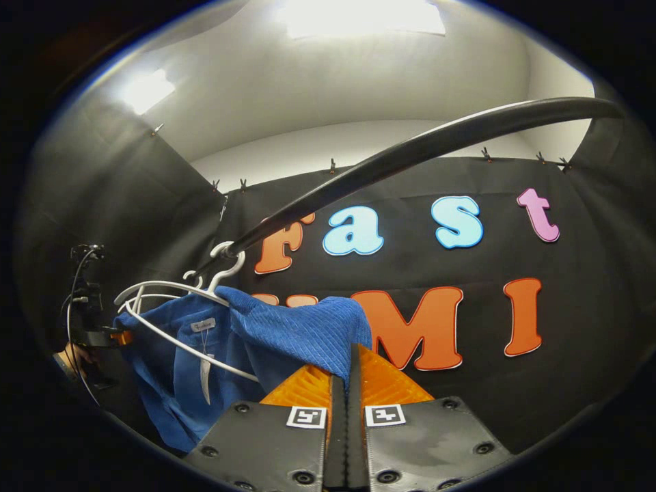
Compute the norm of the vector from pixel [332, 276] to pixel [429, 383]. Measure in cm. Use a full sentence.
The segment joining pixel [332, 276] and pixel [429, 383] has a length of 54 cm.
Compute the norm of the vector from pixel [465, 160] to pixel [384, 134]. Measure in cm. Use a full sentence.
The segment joining pixel [465, 160] and pixel [384, 134] has a length of 99 cm.
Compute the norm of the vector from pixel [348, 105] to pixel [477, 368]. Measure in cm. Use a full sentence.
The segment joining pixel [348, 105] and pixel [477, 368] has a length of 238 cm.
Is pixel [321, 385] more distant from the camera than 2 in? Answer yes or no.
Yes
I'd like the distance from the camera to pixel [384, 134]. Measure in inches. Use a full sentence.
Seen from the camera, pixel [384, 134] lies at a depth of 64 in.
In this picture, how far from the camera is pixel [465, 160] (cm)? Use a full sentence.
Pixel [465, 160] sits 86 cm from the camera.
